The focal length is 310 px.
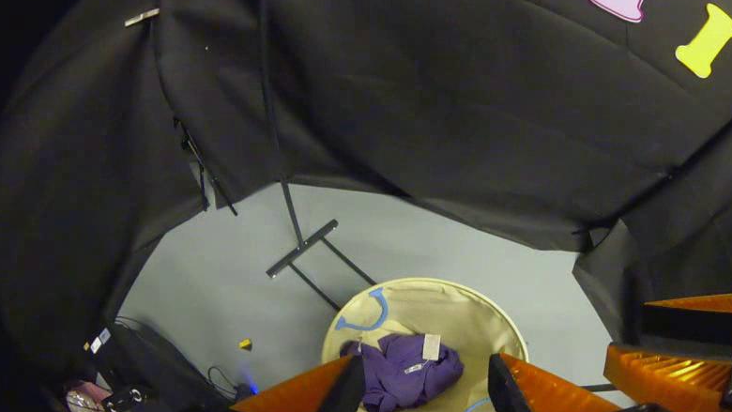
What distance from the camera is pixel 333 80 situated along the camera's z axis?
26.07 inches

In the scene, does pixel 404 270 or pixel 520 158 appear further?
pixel 404 270

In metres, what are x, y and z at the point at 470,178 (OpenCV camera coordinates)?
(0.264, -0.082, 0.729)

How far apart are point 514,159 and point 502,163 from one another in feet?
0.114

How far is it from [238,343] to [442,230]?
732 millimetres

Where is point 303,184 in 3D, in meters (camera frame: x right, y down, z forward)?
(-0.230, -0.090, 1.082)

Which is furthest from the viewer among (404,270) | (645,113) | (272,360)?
(404,270)

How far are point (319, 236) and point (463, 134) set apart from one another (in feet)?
1.794

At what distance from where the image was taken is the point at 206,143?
0.894 meters

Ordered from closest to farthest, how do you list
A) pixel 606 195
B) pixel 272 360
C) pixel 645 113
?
pixel 645 113, pixel 606 195, pixel 272 360

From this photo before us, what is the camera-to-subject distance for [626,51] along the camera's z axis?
0.298 metres

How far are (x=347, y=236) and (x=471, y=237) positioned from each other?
1.267 feet

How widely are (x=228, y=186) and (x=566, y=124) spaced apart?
3.557ft

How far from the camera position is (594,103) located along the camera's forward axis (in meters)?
0.417

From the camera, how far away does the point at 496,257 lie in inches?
32.51

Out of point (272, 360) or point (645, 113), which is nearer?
point (645, 113)

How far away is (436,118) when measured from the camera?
2.072ft

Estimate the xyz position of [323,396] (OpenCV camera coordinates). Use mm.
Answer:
(-22, 85, 97)

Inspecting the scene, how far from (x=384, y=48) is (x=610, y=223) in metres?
0.751

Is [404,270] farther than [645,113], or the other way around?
[404,270]

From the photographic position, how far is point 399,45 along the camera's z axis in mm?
521

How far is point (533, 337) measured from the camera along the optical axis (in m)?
0.667

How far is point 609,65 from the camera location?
34.0cm
